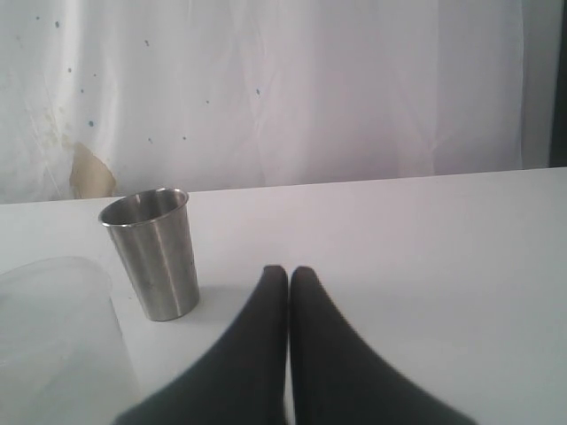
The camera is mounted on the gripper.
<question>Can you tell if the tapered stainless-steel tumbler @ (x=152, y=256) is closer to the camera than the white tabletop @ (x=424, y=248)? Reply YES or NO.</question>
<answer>YES</answer>
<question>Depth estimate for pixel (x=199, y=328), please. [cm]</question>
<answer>~42 cm</answer>
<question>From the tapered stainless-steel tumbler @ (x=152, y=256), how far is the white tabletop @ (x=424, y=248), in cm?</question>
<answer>~30 cm</answer>
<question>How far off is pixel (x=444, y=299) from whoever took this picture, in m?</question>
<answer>~0.40 m</answer>
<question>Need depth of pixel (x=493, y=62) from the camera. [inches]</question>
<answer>~27 in</answer>
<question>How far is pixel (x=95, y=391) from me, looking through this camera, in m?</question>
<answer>~0.29 m</answer>
